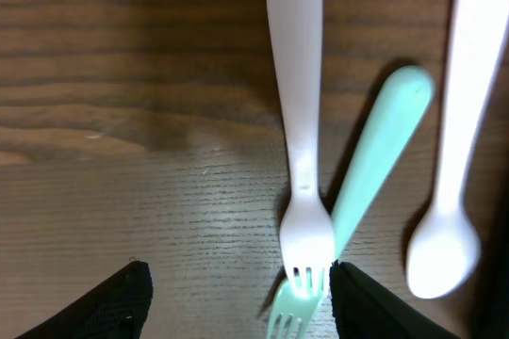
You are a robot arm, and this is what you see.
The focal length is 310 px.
(1) hand lined up w/ the white fork near (306, 235) to within 0.05 meters?
Solution: yes
(2) From the camera, how far is the white fork near (306, 235) in m? Number only.
Solution: 0.141
(3) From the fingertips, how far forward (along the gripper axis) is the spoon near (443, 255) in m? Number only.
Solution: 0.046
(4) side-to-side offset of the spoon near (443, 255) from fingertips
Measure in m.
Solution: right: 0.103
